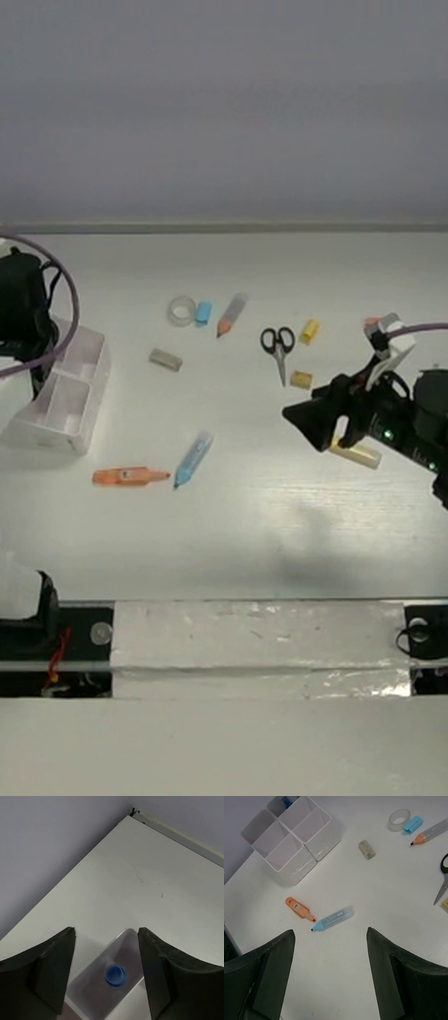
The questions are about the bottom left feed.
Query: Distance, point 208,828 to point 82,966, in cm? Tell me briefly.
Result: A string stretched from point 208,828 to point 82,966 would measure 37.6 centimetres.
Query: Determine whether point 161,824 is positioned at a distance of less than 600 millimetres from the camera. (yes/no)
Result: yes
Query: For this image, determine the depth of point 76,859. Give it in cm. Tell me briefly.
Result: Looking through the camera, point 76,859 is about 40.8 centimetres away.
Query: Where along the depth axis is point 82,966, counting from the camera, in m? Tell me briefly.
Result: The distance between the lens and point 82,966 is 0.304 metres.
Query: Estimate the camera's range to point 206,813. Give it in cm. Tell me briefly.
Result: The depth of point 206,813 is 36.6 centimetres.
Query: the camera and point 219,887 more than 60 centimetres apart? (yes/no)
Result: no
